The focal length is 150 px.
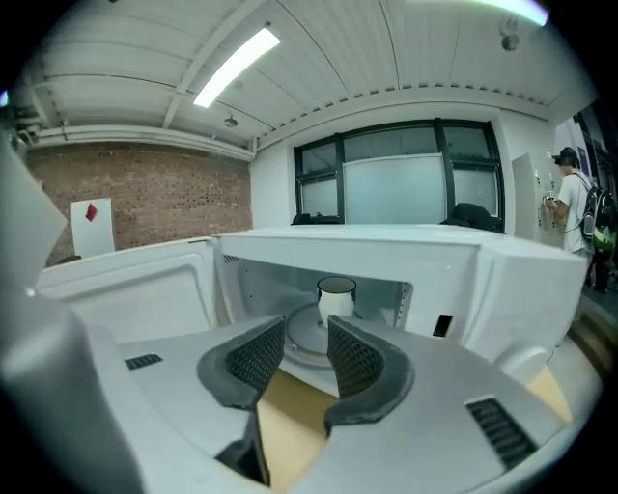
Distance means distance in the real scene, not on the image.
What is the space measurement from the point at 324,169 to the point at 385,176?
1123 millimetres

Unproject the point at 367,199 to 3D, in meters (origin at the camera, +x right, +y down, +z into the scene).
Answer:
(1.057, -0.780, 2.330)

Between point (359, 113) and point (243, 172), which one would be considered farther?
point (243, 172)

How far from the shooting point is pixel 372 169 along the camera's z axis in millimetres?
2190

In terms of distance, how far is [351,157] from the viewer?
7.802 feet

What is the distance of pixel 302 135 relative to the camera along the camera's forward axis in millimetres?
2369

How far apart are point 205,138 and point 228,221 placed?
1684mm

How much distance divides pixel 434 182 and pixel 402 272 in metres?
2.668

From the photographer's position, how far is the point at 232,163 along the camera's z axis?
9.263ft

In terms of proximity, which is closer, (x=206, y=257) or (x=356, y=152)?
(x=206, y=257)

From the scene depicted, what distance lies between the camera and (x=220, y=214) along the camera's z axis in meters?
2.753

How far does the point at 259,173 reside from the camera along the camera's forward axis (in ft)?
10.117

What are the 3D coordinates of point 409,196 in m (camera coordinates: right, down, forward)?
(1.649, -0.766, 1.961)

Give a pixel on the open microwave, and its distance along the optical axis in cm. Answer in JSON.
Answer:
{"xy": [386, 242], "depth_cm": 11.5}

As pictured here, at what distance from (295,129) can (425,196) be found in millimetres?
2511

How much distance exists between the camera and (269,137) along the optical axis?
2.632 meters

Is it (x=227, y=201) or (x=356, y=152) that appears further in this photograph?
(x=227, y=201)

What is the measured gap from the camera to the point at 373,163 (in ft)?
7.092
